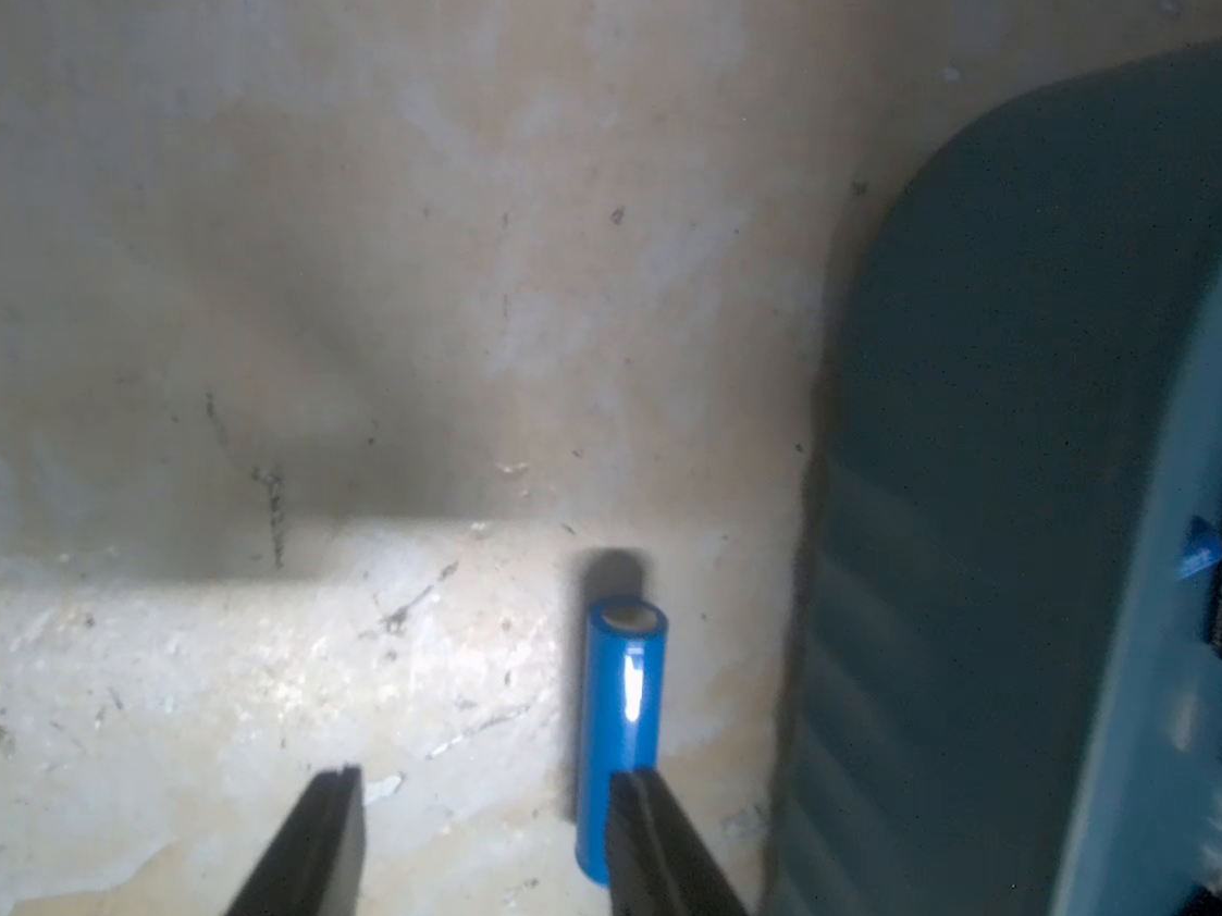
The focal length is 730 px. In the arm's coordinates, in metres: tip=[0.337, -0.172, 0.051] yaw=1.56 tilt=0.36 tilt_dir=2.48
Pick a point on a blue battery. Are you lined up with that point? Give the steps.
Blue battery: at (628, 626)
Where the gripper would land: (464, 652)
Error right in the image ≈ 0.027 m
Error up in the image ≈ 0.007 m
Image right, in the arm's axes = (cos(yaw), sin(yaw)) = (cos(1.56), sin(1.56)) = (0.011, 1.000)
Image up, in the arm's axes = (-sin(yaw), cos(yaw)) = (-1.000, 0.011)
Move = error right * image right + error up * image up = 0.027 * (0.011, 1.000) + 0.007 * (-1.000, 0.011) = (-0.007, 0.027) m
New position = tip + move = (0.337, -0.172) + (-0.007, 0.027) = (0.330, -0.145) m
Length of the move = sqrt((-0.007)^2 + 0.027^2) = 0.028 m
Lined up (within 0.02 m)? 0.028 >= 0.02, so no
